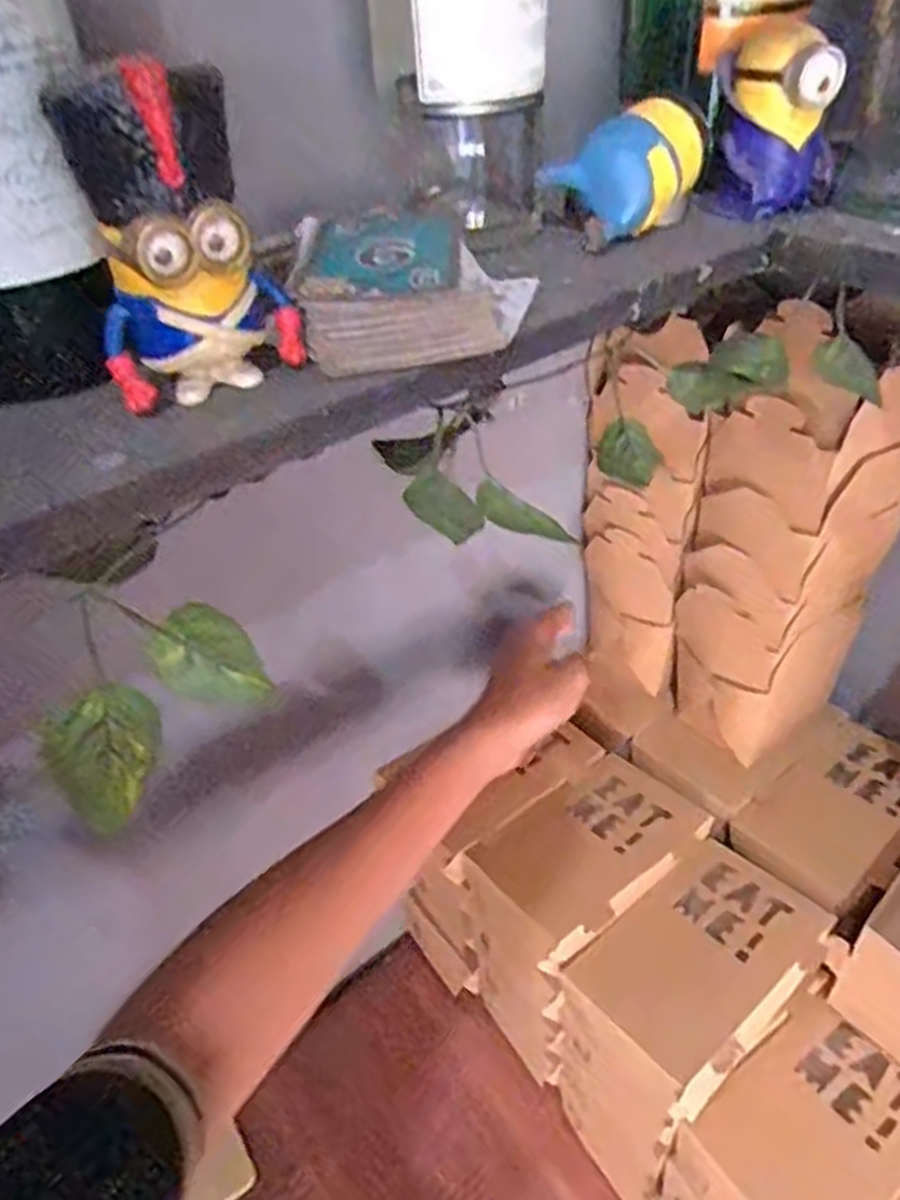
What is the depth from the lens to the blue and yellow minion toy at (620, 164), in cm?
34.5
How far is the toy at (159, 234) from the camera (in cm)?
23.0
